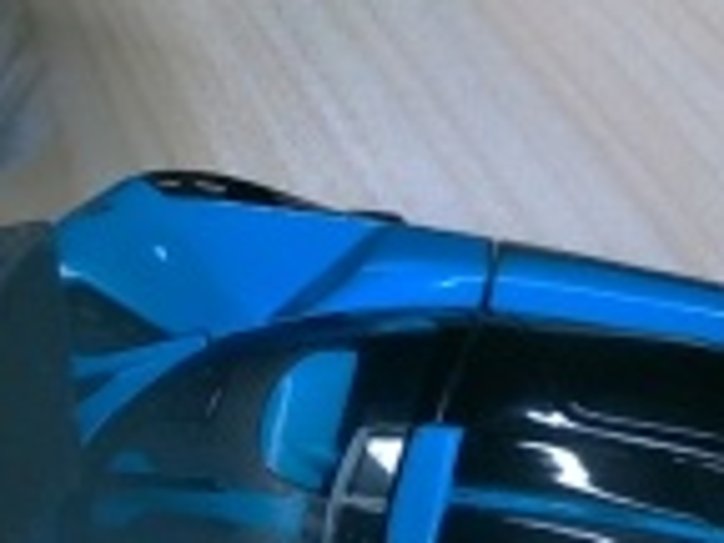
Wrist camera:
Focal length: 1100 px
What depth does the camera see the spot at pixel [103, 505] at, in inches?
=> I'd say 3.4 in.
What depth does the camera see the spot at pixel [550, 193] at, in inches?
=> I'd say 5.5 in.
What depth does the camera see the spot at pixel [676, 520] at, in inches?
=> I'd say 3.3 in.
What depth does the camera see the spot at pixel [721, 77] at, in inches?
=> I'd say 5.8 in.
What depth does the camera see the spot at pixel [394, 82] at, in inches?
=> I'd say 6.0 in.
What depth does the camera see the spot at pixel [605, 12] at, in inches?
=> I'd say 6.1 in.
